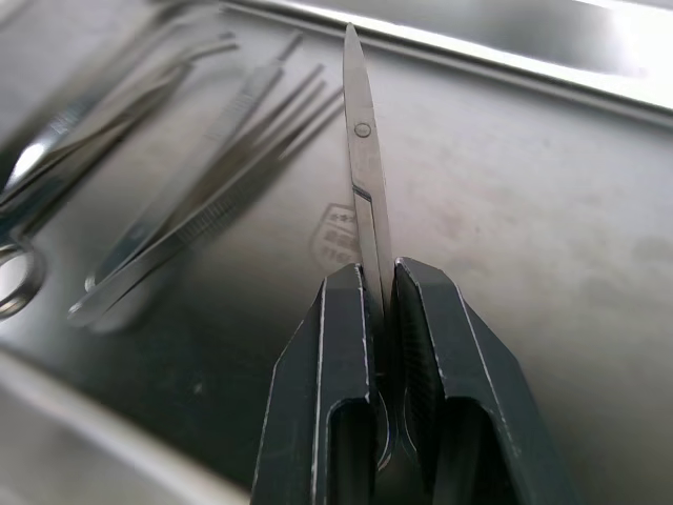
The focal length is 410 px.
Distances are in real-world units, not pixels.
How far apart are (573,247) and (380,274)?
60 mm

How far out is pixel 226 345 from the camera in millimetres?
104

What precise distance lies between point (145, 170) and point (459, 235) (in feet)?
0.351

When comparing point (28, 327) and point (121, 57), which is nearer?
point (28, 327)

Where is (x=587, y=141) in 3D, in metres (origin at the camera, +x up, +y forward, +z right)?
(0.034, 0.130, 0.080)

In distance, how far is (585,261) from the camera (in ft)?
0.366

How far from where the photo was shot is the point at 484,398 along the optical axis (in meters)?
0.058

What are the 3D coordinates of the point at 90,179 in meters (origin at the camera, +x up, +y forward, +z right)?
(0.024, 0.143, -0.086)

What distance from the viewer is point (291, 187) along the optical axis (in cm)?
12.8

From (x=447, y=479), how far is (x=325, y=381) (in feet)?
0.086

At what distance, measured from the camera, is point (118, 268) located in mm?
120

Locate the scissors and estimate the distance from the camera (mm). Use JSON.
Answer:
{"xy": [362, 168], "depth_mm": 108}

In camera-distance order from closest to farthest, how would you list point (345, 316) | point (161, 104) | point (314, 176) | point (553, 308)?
point (345, 316)
point (553, 308)
point (314, 176)
point (161, 104)

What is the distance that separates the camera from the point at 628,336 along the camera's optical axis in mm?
102

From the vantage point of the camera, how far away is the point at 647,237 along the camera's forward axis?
11.4 cm

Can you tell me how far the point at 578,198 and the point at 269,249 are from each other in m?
0.093

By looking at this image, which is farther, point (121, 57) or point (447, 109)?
point (121, 57)

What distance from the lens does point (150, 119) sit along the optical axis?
0.157 m
